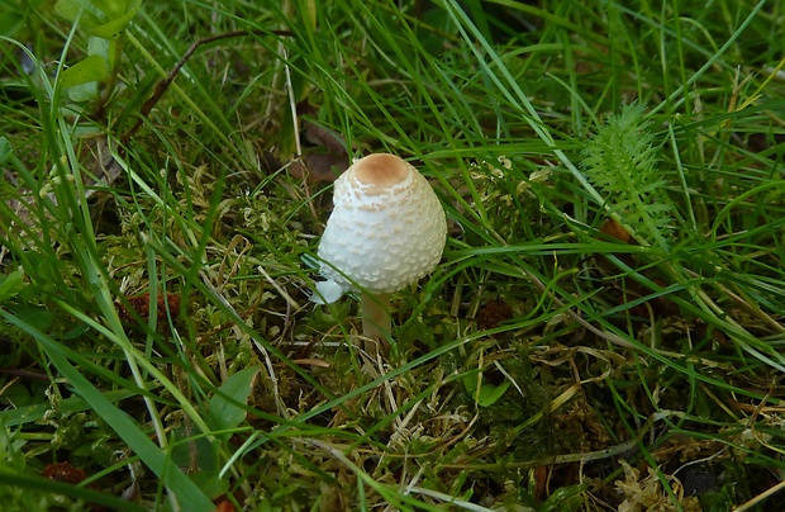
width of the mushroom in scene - 2.8 centimeters
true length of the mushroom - 4.7 centimeters
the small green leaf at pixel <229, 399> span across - 0.8 centimeters
